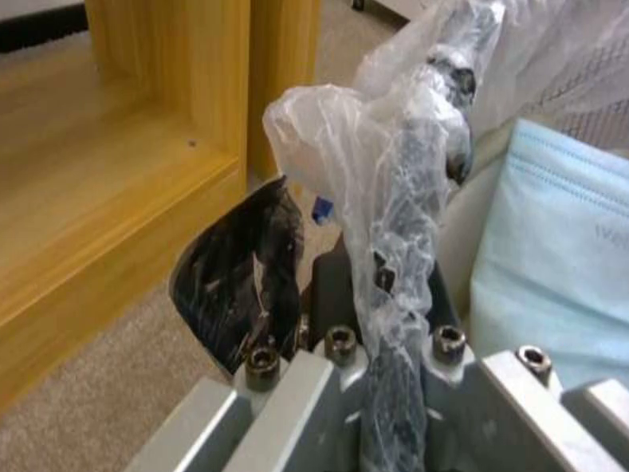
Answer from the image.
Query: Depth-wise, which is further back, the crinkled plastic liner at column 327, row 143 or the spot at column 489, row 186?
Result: The farther one is the spot at column 489, row 186.
